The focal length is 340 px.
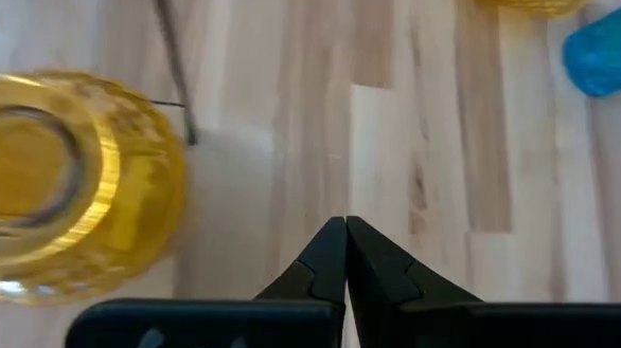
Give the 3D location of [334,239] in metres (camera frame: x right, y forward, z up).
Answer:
(0.006, 0.086, -0.016)

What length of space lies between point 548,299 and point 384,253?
0.255 metres

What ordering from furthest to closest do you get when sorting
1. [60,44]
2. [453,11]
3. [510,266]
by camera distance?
[453,11], [510,266], [60,44]

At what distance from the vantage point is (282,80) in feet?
0.761

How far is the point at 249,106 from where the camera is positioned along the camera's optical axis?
0.224 m

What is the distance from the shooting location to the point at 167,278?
0.644 feet

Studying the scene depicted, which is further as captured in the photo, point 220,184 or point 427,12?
point 427,12

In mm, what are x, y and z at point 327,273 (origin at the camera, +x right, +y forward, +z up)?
(3, 68, -20)

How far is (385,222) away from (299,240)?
0.199 feet

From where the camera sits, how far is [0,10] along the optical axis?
0.650ft

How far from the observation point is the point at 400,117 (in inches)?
9.79

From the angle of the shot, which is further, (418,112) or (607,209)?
(607,209)

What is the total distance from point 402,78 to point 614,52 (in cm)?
17.3

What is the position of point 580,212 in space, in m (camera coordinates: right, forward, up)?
(0.222, 0.275, -0.031)

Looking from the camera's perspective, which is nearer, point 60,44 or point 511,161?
point 60,44

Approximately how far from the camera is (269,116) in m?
0.226

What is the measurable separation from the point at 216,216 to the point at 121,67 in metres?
0.108

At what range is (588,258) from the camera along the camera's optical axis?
0.270m

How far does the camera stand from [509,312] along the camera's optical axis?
1.36 inches

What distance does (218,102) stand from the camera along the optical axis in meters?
0.220

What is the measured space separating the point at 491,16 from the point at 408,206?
0.183 meters

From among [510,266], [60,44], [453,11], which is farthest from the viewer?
[453,11]

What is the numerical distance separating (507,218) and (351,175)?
0.423 ft
